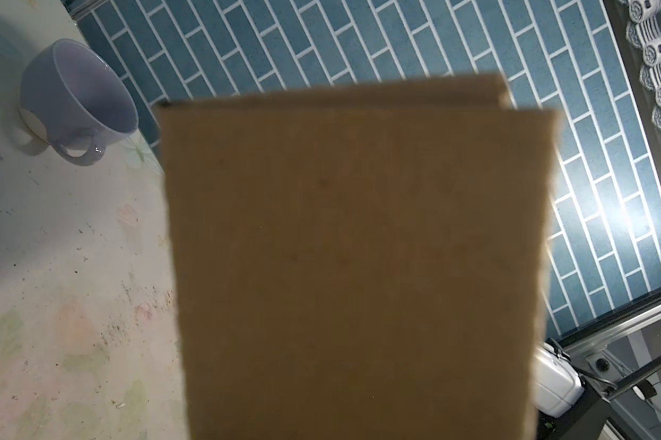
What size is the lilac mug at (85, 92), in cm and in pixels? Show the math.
True size ≈ 12.0 cm
Endpoints: (38, 137), (111, 69)
Apparent size = √((111 - 38)² + (137 - 69)²) = 100 px
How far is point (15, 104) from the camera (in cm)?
40.4
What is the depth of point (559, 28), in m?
0.679
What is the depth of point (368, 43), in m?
0.673
